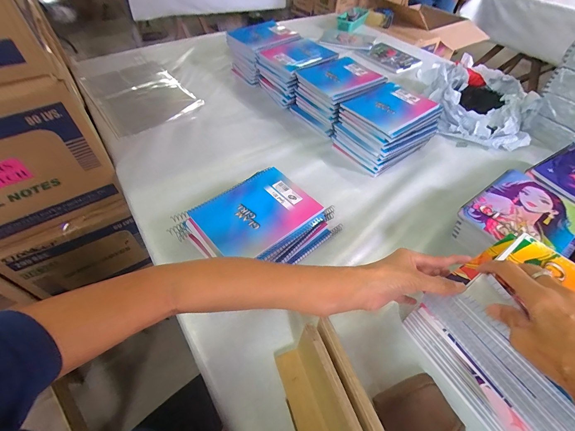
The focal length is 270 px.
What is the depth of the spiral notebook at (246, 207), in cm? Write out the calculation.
Edge pixels: (209, 255), (296, 184)
Actual size ≈ 20.1 cm
Apparent size = √((296 − 209)² + (255 − 184)²) = 112 px
Distance from the camera = focal length × actual size / apparent size = 270 × 20.1 / 112 = 48.5 cm
